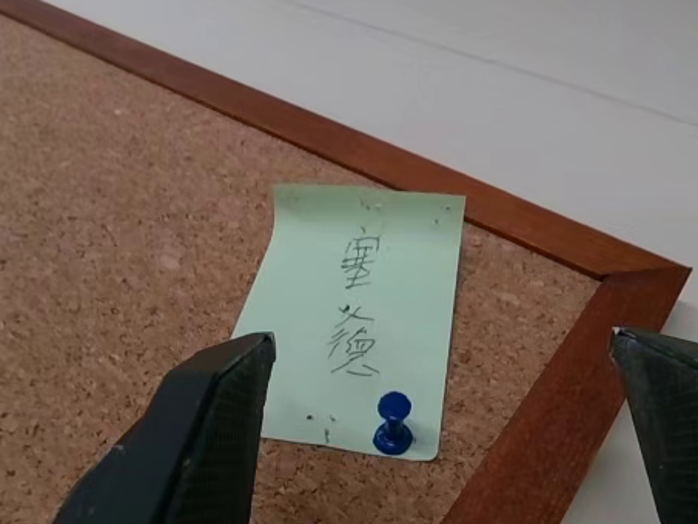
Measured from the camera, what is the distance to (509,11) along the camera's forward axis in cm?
31.8

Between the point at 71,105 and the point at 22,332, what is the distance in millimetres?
110

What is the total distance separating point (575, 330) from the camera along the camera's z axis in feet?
0.473

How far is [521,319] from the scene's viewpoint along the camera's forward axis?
148mm

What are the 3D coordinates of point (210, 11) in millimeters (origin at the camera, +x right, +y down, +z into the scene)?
(-69, -125, 312)

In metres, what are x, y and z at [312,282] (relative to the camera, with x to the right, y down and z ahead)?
(-0.009, 0.006, 0.158)

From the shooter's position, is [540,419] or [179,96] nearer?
[540,419]

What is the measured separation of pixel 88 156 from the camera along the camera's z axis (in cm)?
20.1

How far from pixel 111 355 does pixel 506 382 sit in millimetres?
90

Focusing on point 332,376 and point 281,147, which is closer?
point 332,376

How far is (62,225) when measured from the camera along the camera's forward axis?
175mm

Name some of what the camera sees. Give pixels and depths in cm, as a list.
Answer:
- blue pushpin (392, 427): 12.0 cm

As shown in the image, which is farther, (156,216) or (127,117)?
(127,117)

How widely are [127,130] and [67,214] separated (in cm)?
4.7

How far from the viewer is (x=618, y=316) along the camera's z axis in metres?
0.147

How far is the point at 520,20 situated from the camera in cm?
30.9

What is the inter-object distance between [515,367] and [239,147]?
0.119 m

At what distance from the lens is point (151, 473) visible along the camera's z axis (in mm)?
63
